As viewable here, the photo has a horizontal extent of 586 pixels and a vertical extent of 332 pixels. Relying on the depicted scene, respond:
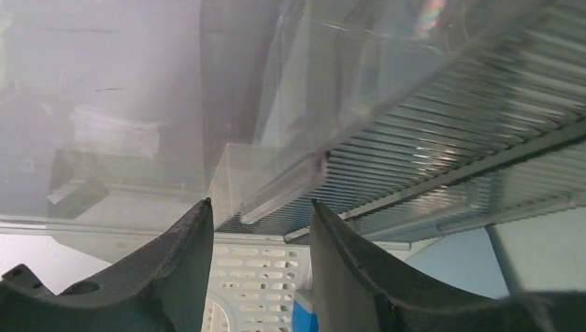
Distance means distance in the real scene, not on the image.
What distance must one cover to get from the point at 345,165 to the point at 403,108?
3.7 cm

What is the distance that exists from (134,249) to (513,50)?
37.8 centimetres

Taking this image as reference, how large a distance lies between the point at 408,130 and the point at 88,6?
0.26 m

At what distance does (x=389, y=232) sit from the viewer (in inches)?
9.06

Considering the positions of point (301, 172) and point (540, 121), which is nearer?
point (540, 121)

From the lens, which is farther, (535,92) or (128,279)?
(535,92)

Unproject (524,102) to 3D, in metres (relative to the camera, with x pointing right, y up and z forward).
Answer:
(0.056, 0.015, 0.100)

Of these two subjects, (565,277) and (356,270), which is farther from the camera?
(565,277)

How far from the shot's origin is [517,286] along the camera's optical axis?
230mm

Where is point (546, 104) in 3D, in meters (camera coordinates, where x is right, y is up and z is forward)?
(0.061, 0.015, 0.101)

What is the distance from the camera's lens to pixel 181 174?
0.38 meters

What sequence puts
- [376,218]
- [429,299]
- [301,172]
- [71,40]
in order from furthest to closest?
[71,40] > [376,218] > [301,172] > [429,299]

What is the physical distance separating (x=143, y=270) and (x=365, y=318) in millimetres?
45

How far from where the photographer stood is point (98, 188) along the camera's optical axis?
0.35 meters

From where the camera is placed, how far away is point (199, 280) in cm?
11.0

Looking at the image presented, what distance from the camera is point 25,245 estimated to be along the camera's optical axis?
71.2 centimetres

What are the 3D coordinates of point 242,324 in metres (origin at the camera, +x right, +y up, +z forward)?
(-0.054, -0.169, 0.426)

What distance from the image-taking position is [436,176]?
0.14 metres

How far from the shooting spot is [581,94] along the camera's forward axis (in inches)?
3.82

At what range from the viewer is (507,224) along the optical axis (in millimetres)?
239

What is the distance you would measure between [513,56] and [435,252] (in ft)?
0.73

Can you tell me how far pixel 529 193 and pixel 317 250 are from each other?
97 mm

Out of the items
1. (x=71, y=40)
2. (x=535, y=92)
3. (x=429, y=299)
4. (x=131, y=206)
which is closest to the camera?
(x=429, y=299)
